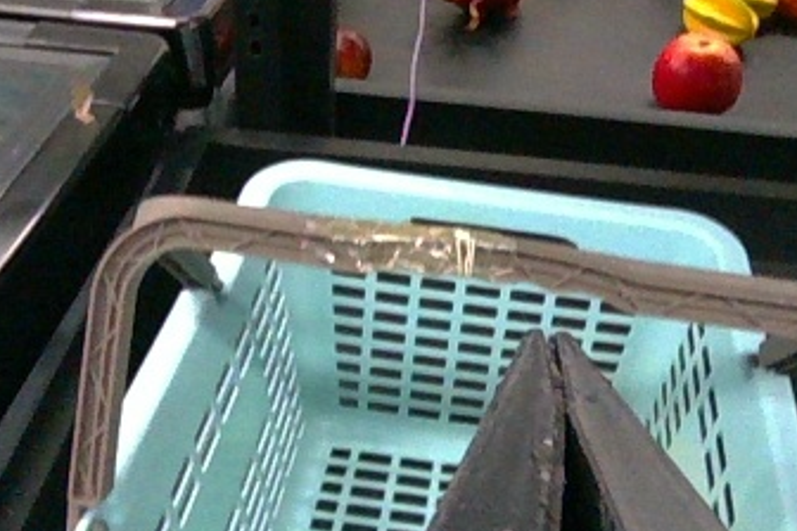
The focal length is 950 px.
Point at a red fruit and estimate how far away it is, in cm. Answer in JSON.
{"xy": [698, 72], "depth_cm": 102.0}
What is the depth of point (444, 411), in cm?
64.4
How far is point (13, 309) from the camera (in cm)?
54.7
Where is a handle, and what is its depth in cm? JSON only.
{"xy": [176, 226], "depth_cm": 33.8}
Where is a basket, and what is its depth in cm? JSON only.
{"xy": [309, 394], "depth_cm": 64.2}
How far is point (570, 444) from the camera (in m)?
0.08
